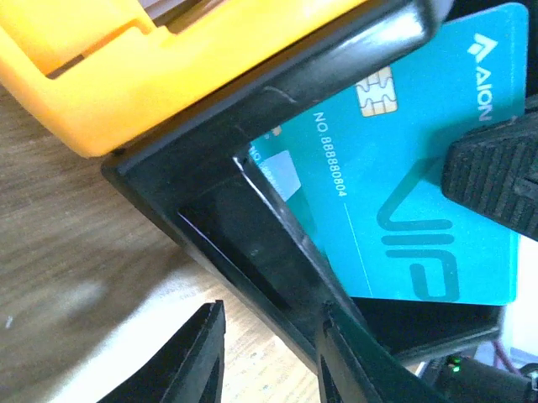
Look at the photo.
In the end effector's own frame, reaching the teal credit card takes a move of 2.3 centimeters right, 4.3 centimeters up and 1.6 centimeters forward.
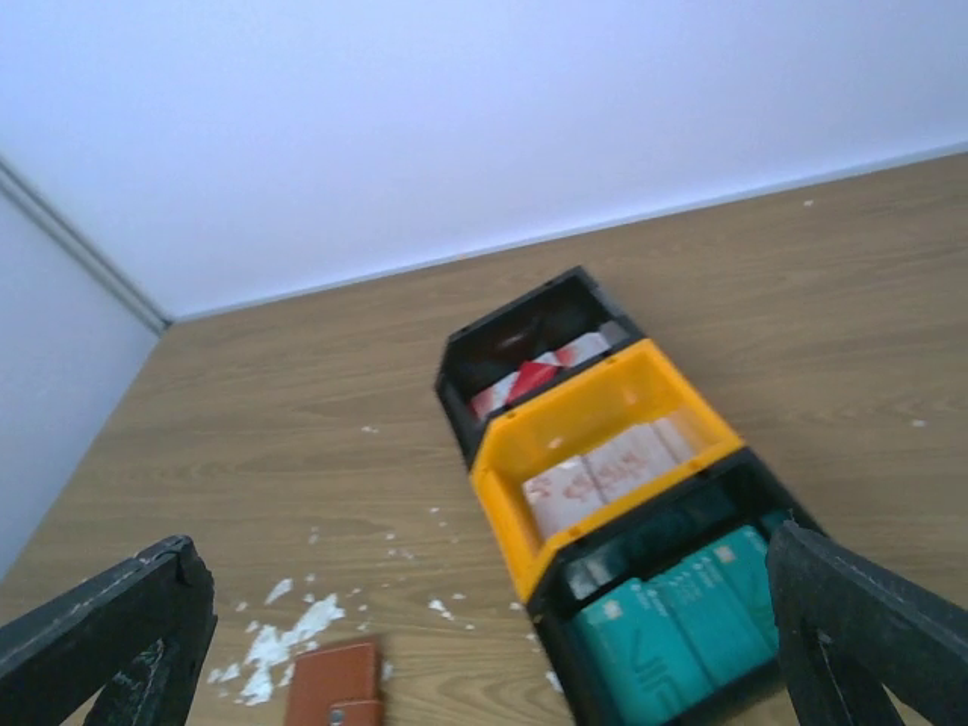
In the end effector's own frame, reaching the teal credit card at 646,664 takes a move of 10.1 centimeters right, 26.2 centimeters down and 17.8 centimeters forward.
